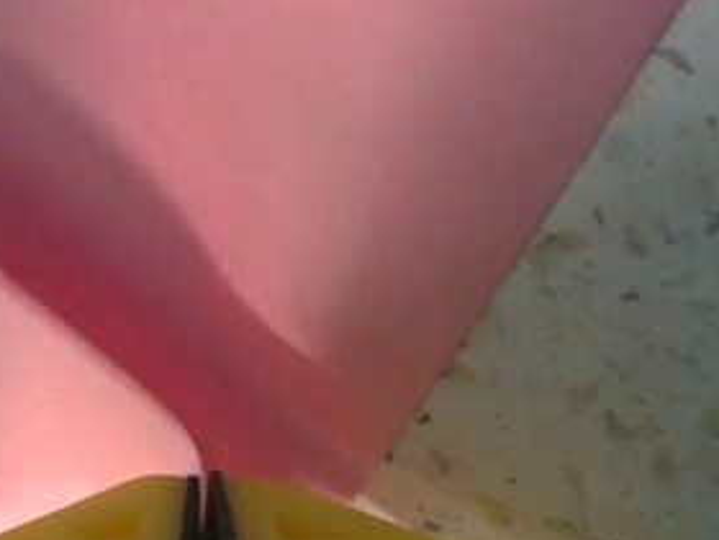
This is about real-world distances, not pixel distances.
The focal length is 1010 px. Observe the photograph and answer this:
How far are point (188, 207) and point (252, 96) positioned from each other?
0.015 metres

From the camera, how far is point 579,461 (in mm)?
90

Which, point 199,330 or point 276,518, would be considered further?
point 199,330

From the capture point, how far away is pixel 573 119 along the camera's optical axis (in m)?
0.080

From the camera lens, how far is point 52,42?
0.341ft

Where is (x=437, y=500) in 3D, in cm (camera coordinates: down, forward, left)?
(2.1, 9.9, -0.7)

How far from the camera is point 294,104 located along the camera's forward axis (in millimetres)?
92

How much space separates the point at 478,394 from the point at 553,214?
0.019 meters

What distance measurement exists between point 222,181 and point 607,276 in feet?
0.123

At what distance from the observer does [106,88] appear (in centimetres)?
10.2

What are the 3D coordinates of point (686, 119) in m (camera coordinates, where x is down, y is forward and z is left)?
(-0.011, 0.076, -0.023)

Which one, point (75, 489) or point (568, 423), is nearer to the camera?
point (568, 423)

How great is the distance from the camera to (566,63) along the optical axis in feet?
0.259

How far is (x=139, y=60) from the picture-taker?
0.326 feet

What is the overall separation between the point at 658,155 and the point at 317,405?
0.042m

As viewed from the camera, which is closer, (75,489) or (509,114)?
(509,114)

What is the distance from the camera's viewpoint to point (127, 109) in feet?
0.334

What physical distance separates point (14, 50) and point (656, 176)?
0.068m

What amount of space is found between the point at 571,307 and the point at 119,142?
48 millimetres

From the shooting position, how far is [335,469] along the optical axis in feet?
0.340

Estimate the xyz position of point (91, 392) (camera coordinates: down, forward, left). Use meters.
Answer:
(0.014, 0.111, 0.030)
